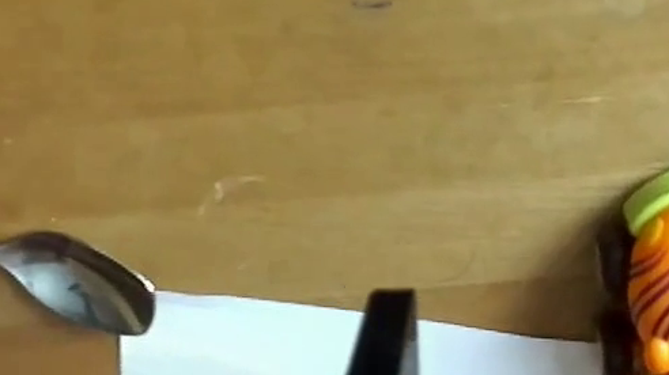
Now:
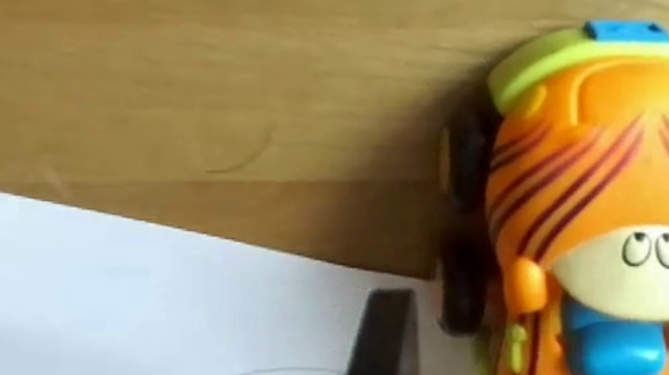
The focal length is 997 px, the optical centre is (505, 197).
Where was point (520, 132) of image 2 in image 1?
[647, 253]
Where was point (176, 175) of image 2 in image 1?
[415, 285]
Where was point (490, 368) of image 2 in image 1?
out of view
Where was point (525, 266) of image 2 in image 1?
[658, 343]
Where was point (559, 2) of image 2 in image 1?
[668, 149]
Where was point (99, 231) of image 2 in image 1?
hidden
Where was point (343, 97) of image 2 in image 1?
[524, 225]
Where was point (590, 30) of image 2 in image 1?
out of view
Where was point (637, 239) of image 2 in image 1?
out of view
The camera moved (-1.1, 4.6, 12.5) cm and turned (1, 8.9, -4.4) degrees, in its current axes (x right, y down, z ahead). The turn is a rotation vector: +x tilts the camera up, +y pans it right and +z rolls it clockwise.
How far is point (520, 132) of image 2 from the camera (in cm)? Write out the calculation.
In image 1: (647, 253)
Lens distortion: small
With the camera's turn undone = (647, 253) rotated by (-1, -8.9, 4.4) degrees = (486, 275)
Parallax in y = 275 - 132 = 143 px
Pixels from centre = 275 - 197 = 78 px
Depth = (focal length * move down - pixels from centre * move ahead) / parallax = (997 * 4.6 - 78 * 12.5) / 143 = (4586.2 - 975) / 143 = 3611.2 / 143 = 25.3 cm
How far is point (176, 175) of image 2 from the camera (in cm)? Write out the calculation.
In image 1: (415, 285)
Lens distortion: small
With the camera's turn undone = (415, 285) rotated by (-1, -8.9, 4.4) degrees = (248, 292)
Parallax in y = 292 - 175 = 117 px
Pixels from centre = 292 - 197 = 95 px
Depth = (focal length * move down - pixels from centre * move ahead) / parallax = (997 * 4.6 - 95 * 12.5) / 117 = (4586.2 - 1187.5) / 117 = 3398.7 / 117 = 29.0 cm
